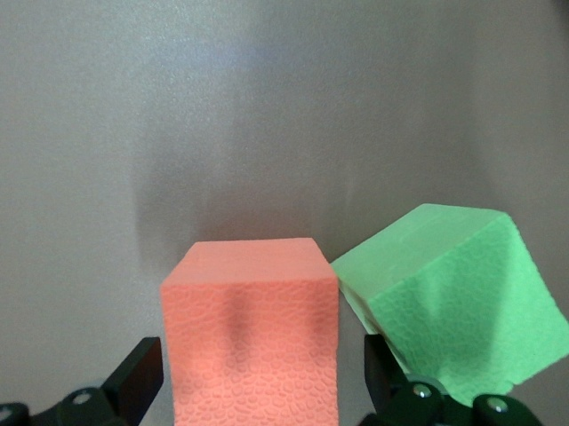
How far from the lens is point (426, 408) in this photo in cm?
9.6

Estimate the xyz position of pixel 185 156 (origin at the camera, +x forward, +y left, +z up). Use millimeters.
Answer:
(165, 48, 28)

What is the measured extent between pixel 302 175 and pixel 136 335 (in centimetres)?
12.0

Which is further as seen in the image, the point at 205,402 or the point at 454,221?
the point at 454,221

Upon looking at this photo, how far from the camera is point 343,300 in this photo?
18.1 centimetres

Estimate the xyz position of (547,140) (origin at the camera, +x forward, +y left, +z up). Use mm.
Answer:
(176, -135, 38)

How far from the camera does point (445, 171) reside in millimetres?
175

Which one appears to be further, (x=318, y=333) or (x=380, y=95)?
(x=380, y=95)

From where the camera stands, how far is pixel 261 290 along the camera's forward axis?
4.42 inches

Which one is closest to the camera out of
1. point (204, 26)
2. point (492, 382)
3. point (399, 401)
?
point (399, 401)

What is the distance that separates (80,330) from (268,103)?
0.490ft

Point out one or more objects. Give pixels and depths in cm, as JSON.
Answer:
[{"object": "red block", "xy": [251, 328], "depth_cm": 11.4}, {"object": "green block", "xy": [449, 302], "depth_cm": 12.0}]

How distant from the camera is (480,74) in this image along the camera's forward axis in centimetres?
16.8

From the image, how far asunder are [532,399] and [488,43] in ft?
0.659

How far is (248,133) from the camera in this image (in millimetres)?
165

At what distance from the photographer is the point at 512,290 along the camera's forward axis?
0.394ft

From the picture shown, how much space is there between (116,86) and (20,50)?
1.66 inches

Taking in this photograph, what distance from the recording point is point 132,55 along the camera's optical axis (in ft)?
0.509
